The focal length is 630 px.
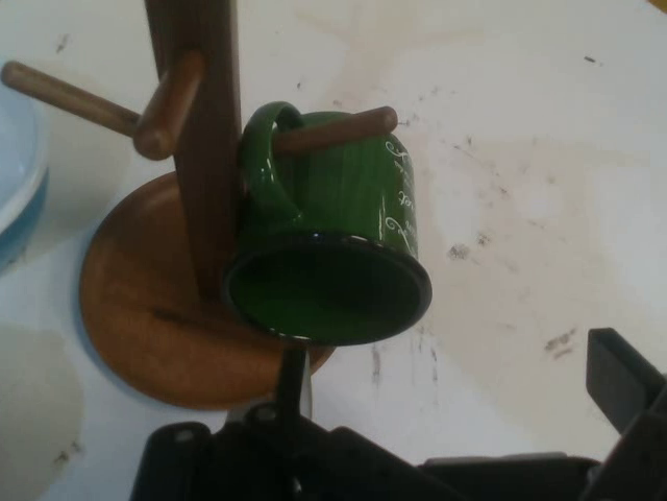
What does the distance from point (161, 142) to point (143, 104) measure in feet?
0.993

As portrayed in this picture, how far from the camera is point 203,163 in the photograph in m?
0.237

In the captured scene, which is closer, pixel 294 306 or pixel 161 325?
pixel 294 306

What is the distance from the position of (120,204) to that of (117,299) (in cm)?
5.6

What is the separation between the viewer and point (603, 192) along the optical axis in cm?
42.7

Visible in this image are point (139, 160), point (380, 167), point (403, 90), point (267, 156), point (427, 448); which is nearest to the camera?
point (267, 156)

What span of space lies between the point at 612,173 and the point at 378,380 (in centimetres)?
22.3

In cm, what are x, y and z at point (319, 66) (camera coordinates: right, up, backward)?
(-1.0, 13.0, -44.7)

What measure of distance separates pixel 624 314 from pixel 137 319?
28.7cm

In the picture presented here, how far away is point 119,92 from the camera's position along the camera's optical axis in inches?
16.49

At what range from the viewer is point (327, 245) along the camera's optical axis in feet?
0.793

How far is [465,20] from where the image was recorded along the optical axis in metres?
0.485

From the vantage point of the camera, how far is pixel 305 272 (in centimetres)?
31.0

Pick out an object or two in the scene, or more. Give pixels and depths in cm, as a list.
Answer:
- green mug (334,271): 31.0 cm

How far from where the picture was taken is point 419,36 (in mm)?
471

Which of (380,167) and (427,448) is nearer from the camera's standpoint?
(380,167)

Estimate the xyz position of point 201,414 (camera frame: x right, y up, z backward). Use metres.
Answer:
(-0.069, -0.087, -0.332)

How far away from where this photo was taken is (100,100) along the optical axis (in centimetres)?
22.7
